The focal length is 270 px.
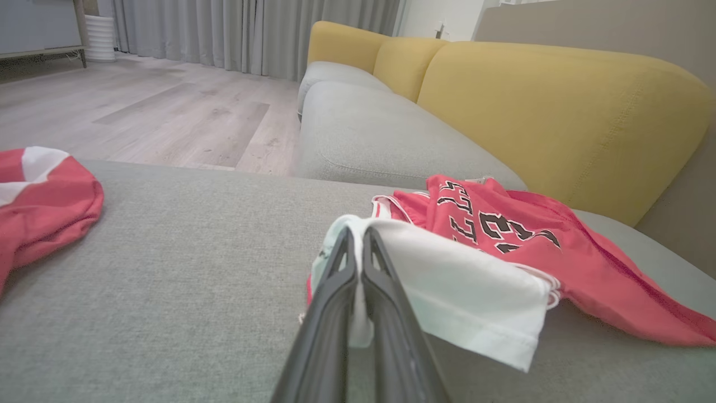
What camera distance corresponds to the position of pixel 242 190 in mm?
314

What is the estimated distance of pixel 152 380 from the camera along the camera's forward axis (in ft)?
0.440

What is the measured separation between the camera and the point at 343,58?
96.98 inches

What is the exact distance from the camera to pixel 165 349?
14.7 centimetres

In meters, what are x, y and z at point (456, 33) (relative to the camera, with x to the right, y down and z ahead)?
(0.647, -1.197, 1.784)

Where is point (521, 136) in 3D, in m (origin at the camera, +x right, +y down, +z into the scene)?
(0.467, -0.222, 0.778)

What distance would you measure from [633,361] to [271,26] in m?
3.697

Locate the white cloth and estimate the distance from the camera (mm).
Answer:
(459, 291), 122 mm

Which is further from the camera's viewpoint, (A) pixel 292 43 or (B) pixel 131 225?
(A) pixel 292 43

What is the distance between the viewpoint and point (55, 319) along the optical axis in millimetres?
146

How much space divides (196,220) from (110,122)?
60.40 inches

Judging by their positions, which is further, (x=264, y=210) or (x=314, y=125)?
(x=314, y=125)

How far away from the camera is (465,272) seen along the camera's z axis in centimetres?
12.0

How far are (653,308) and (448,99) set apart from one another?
114.4cm

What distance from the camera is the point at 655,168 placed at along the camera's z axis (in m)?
0.604

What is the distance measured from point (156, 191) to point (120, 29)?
3809mm

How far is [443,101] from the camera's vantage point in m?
1.249

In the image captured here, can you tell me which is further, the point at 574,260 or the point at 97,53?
the point at 97,53

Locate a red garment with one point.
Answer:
(39, 207)
